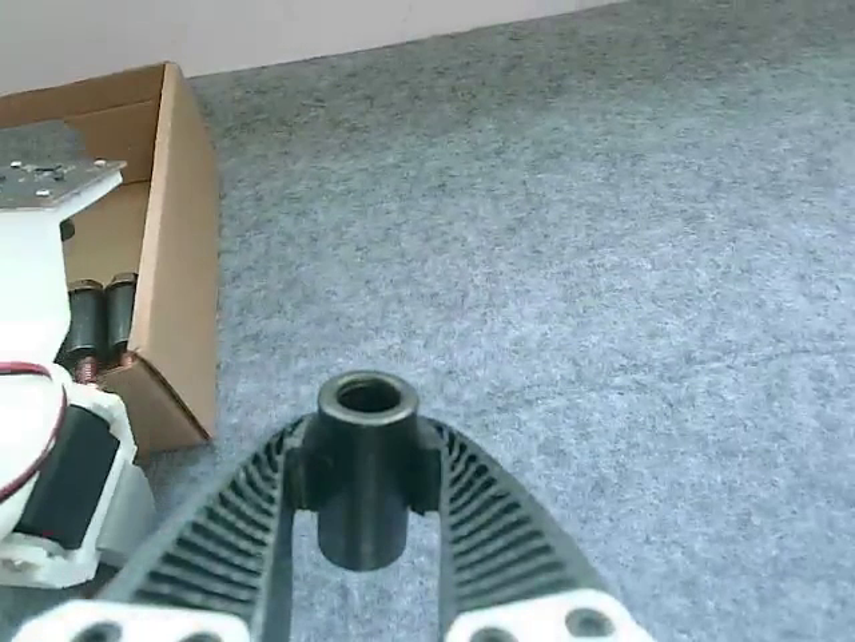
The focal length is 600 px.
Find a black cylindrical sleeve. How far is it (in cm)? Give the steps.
Position in the image: (362, 470)
Endpoints: (355, 568), (366, 372)
Span in the image = √((366 − 355)² + (568 − 372)²) = 196 px
True span ≈ 3.9 cm
Depth = focal length × true span / span in the image = 600 × 3.9 / 196 = 11.9 cm
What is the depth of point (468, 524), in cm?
9.4
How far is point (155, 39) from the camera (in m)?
0.391
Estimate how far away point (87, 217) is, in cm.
33.4
